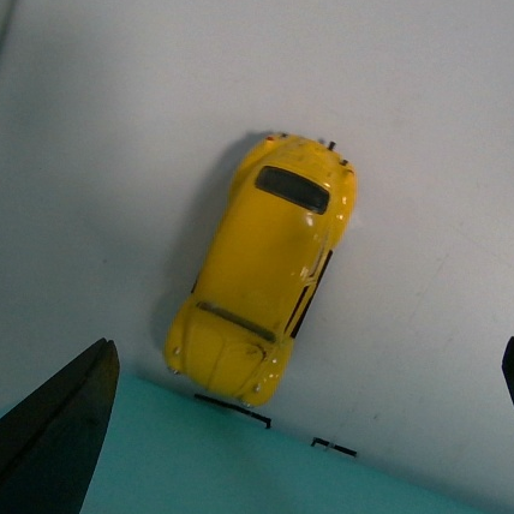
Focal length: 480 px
wondering how long the toy is
A) 6.1 cm
B) 9.9 cm
B

